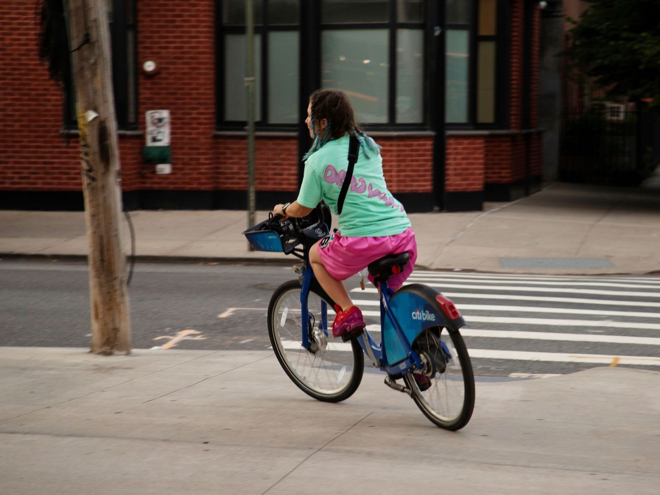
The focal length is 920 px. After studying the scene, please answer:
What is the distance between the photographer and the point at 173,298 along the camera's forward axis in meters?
10.1

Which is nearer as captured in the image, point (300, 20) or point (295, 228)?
point (295, 228)

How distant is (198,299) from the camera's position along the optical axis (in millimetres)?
10039

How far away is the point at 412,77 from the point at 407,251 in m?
12.1

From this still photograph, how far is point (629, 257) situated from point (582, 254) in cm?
65

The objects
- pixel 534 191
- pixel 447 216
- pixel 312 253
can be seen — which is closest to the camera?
pixel 312 253

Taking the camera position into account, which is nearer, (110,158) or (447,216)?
(110,158)

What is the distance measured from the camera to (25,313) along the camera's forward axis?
30.8 ft

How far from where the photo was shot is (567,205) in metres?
18.4

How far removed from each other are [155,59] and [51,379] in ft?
38.6

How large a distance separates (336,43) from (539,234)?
515cm

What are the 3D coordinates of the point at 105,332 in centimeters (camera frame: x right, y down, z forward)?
(-176, 66, 725)

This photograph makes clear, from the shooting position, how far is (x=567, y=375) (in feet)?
20.7

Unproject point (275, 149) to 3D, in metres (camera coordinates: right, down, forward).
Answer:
(-1.01, -1.82, 17.14)

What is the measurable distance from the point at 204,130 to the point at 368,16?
12.2ft

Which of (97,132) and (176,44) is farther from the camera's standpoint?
(176,44)

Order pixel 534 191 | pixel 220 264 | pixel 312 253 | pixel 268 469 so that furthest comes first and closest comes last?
1. pixel 534 191
2. pixel 220 264
3. pixel 312 253
4. pixel 268 469

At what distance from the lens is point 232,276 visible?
38.4 ft

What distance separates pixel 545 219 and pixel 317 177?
38.3ft

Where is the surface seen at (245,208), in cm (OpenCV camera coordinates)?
(-159, -74, 1752)

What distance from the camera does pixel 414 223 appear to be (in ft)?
52.3

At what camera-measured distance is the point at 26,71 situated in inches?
671

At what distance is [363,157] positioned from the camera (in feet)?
16.8
